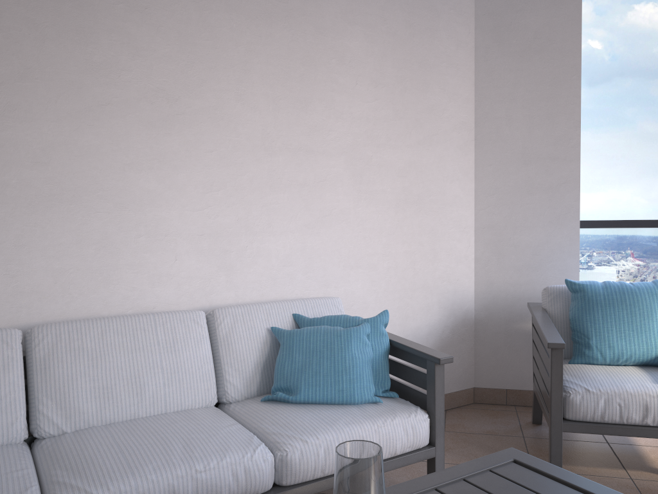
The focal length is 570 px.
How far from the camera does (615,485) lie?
239cm

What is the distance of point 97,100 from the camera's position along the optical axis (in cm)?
228

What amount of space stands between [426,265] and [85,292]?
1794 millimetres

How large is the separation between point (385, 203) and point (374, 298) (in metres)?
0.51

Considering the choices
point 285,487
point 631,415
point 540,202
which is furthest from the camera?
point 540,202

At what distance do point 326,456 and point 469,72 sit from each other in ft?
7.83

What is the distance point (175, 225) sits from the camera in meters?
2.46

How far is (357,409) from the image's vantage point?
2.15 meters

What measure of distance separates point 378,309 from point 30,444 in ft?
5.63

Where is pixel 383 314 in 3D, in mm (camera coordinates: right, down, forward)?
(234, 289, 2431)

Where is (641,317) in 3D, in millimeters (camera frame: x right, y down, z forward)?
(1481, 333, 2700)

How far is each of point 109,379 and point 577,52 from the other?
296 centimetres

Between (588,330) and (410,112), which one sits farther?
(410,112)

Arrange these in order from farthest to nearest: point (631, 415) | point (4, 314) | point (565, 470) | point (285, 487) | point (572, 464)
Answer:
point (572, 464) > point (631, 415) > point (4, 314) > point (285, 487) > point (565, 470)

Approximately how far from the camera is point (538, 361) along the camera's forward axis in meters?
2.87

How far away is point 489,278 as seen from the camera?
341 centimetres

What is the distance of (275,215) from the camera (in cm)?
271

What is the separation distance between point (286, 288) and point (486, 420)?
1390 mm

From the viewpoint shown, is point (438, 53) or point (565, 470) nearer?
point (565, 470)

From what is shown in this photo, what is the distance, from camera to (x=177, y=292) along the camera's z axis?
2.47 m

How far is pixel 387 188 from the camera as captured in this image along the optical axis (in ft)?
10.0

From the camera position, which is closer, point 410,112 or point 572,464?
point 572,464

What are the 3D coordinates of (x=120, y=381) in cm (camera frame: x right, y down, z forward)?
(-76, 49, 208)
